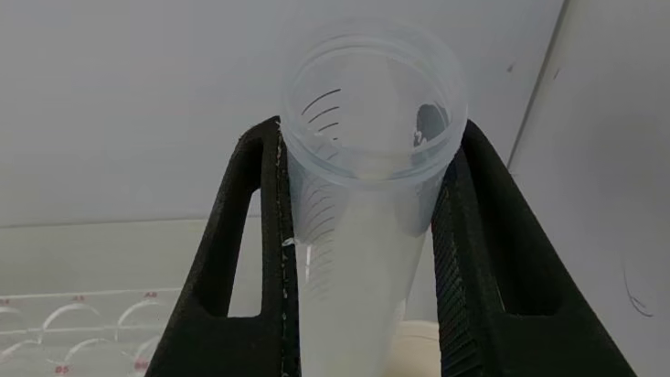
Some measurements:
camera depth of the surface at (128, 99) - 33 cm
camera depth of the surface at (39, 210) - 40 cm
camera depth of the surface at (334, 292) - 17 cm
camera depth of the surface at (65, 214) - 40 cm
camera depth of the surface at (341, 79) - 17 cm
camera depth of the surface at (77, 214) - 40 cm
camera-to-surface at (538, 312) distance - 12 cm
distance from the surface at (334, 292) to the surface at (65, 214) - 29 cm
